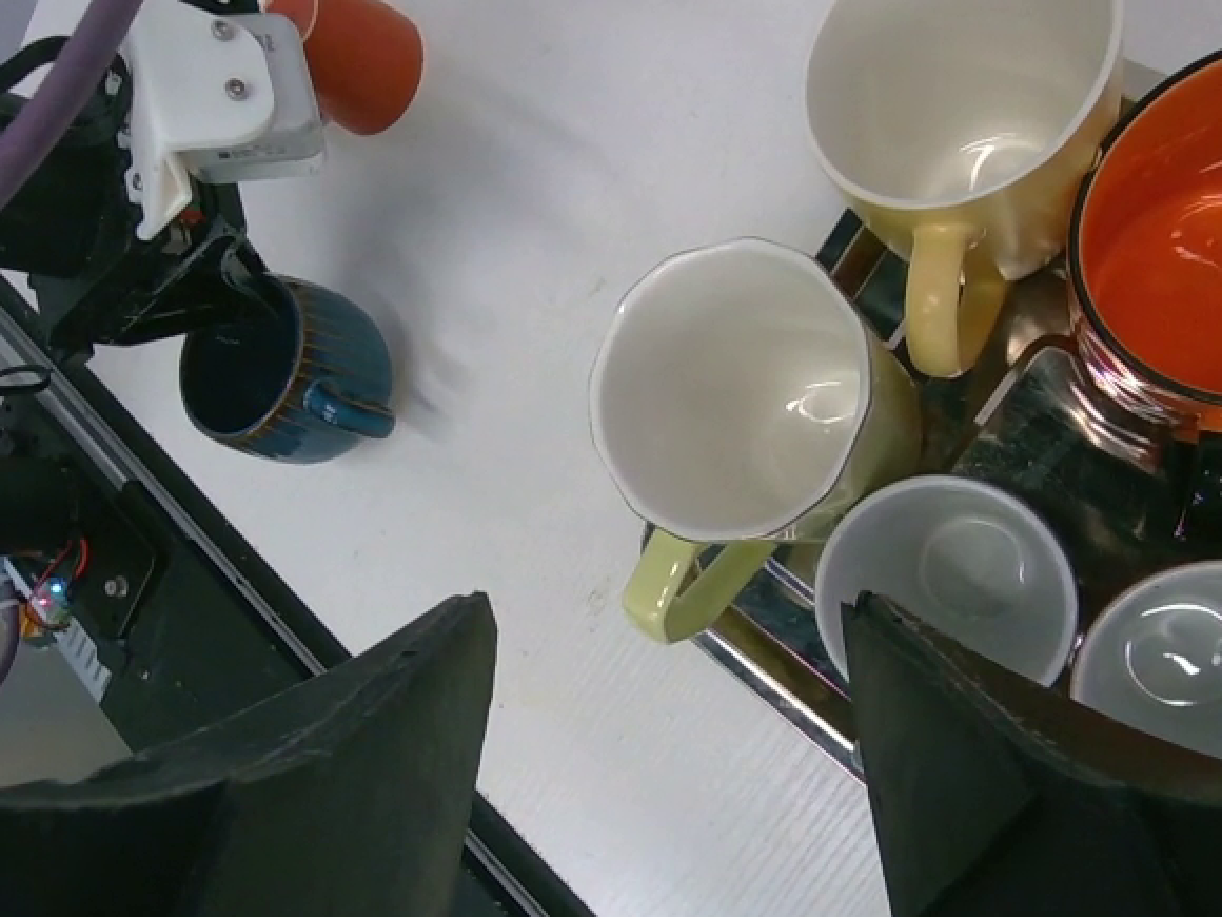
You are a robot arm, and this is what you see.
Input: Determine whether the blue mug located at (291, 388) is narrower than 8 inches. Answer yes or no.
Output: Yes
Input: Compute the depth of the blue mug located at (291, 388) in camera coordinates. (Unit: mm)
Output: The depth is 345 millimeters.
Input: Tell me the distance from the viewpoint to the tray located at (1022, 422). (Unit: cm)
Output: That's 29 centimeters.
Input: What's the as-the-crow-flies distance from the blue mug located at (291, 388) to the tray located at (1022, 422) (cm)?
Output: Estimated: 29 centimeters.
